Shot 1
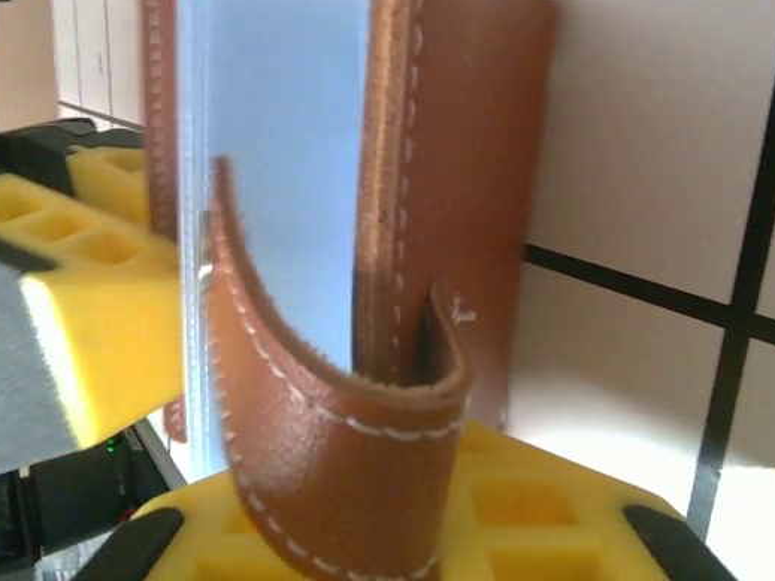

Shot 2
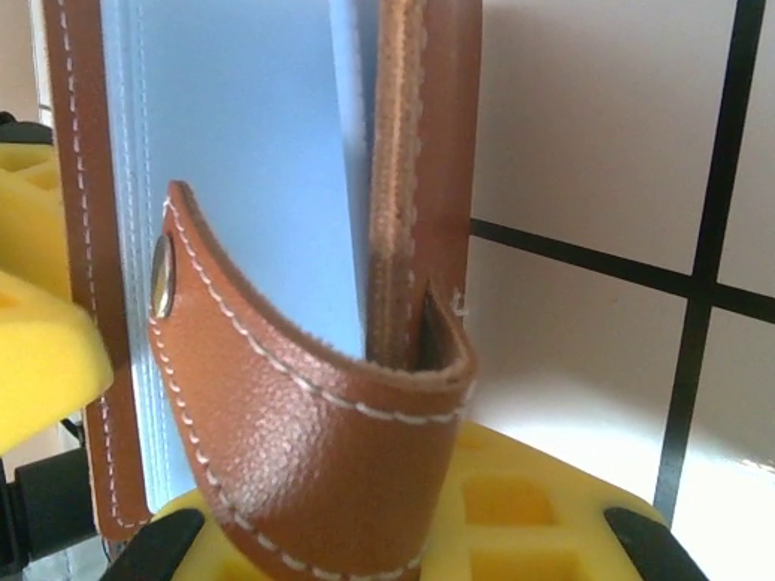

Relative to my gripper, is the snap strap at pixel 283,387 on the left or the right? left
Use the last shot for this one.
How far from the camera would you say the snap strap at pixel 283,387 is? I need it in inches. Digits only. 2.1
